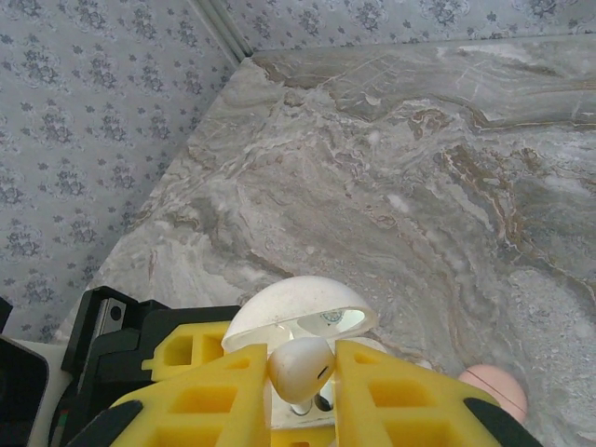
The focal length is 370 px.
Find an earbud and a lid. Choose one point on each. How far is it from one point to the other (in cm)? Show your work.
Earbud: at (301, 365), depth ≈ 8.4 cm
Lid: at (299, 306), depth ≈ 10.1 cm
Offset in the image plane ≈ 1.0 cm
Depth offset = 10.1 - 8.4 = 1.7 cm
Total distance = √(offset in the image plane² + depth offset²) = √(1.0² + 1.7²) = 2.0 cm
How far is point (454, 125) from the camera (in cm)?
42.9
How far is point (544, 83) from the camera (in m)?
0.403
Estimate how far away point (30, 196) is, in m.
0.550
